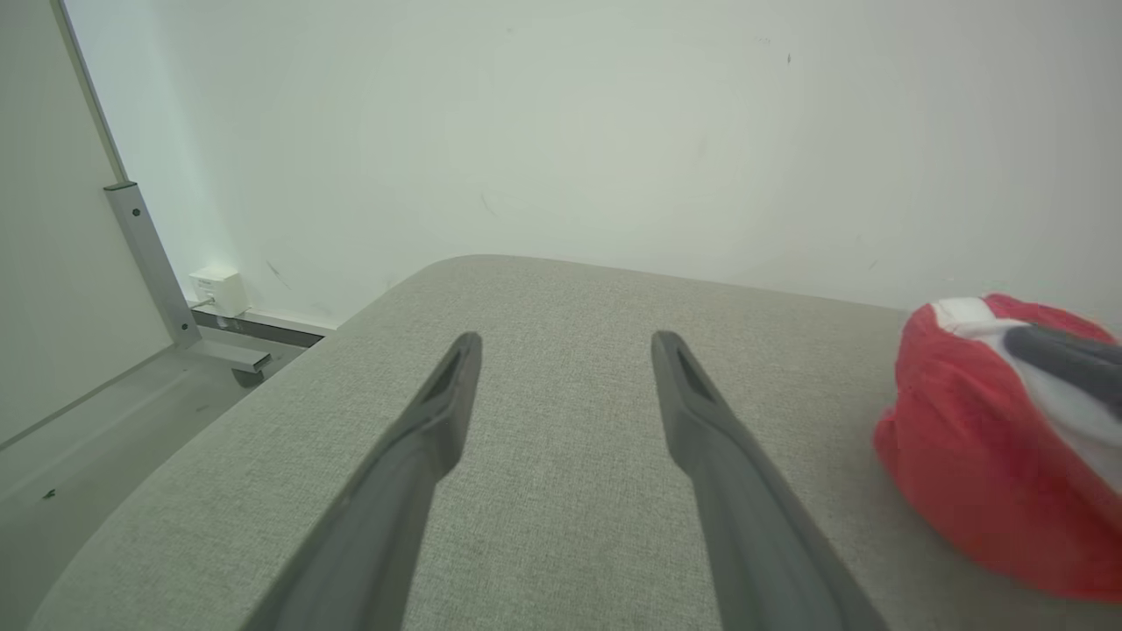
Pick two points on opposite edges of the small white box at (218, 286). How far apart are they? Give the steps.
True span ≈ 11.3 cm
Endpoints: (211, 266), (229, 317)
Apparent span = √((229 - 211)² + (317 - 266)²) = 54 px
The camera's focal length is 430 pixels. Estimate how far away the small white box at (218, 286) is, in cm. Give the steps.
Depth = focal length × true span / apparent span = 430 × 11.3 / 54 = 90.0 cm
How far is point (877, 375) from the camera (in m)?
0.33
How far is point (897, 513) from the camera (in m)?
0.23
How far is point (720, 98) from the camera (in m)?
0.55
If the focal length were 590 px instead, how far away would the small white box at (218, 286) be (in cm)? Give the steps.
Depth = focal length × true span / apparent span = 590 × 11.3 / 54 = 123.5 cm
